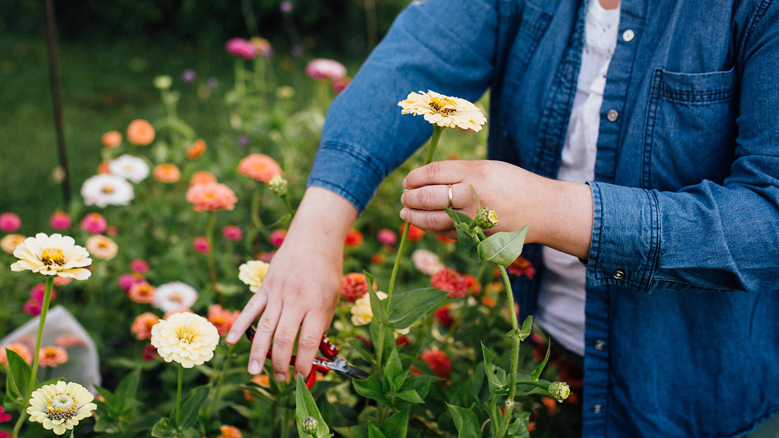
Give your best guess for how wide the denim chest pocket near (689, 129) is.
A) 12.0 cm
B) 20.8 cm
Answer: A
